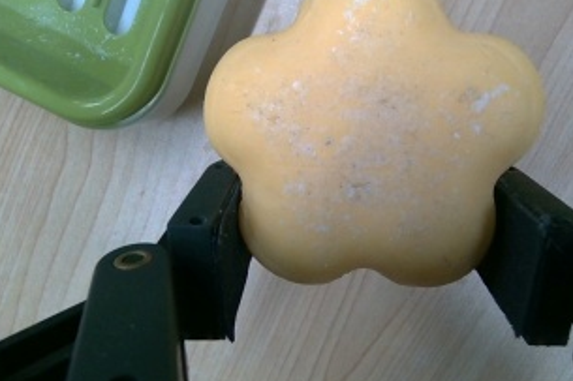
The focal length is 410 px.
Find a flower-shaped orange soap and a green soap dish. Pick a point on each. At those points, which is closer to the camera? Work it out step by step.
Flower-shaped orange soap: pixel (374, 109), depth ~ 7.0 cm
Green soap dish: pixel (83, 29), depth ~ 11.8 cm
Depths: 7.0 < 11.8
Answer: flower-shaped orange soap
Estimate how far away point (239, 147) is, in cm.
7.6
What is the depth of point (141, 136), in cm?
14.5
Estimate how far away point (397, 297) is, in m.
0.148
